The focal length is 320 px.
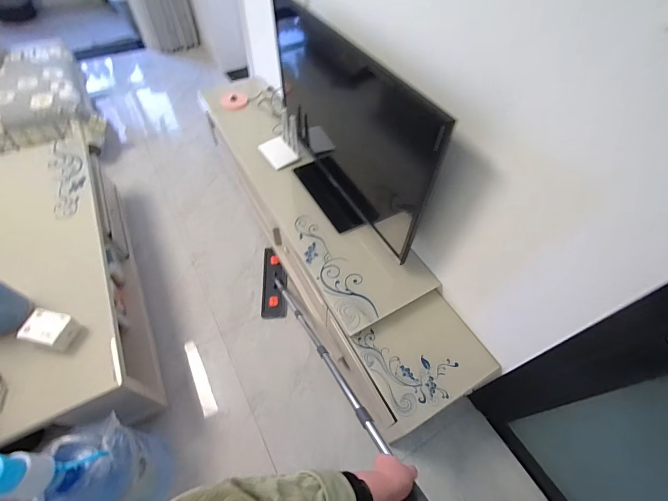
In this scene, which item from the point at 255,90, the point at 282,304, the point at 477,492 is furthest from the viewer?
the point at 255,90

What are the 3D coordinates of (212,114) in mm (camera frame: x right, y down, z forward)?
(-694, -778, 1846)

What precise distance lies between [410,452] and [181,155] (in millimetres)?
2257

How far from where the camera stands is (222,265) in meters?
1.71

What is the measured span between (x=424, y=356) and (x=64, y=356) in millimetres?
1165

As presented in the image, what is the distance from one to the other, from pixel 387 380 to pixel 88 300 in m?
1.04

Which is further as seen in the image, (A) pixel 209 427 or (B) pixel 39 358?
(A) pixel 209 427

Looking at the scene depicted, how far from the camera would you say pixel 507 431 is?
50.11 inches

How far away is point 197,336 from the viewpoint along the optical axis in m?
1.51

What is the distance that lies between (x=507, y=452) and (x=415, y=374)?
1.939 ft

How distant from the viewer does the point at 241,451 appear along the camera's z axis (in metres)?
1.26

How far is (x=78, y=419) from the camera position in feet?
3.50

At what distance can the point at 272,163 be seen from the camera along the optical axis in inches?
62.04

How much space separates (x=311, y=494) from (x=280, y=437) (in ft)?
3.37

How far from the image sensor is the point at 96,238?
4.261 ft

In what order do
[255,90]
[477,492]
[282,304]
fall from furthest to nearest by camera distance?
[255,90]
[282,304]
[477,492]

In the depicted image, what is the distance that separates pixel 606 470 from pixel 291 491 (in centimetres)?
129.3

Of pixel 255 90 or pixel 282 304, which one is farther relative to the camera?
pixel 255 90

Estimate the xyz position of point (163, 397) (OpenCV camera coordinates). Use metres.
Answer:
(-0.713, 0.615, 1.350)

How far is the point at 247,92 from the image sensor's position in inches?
74.54

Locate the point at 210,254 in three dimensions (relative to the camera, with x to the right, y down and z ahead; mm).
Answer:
(-668, 19, 1736)

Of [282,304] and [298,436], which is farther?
[282,304]

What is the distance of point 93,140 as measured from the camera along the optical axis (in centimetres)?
198.8
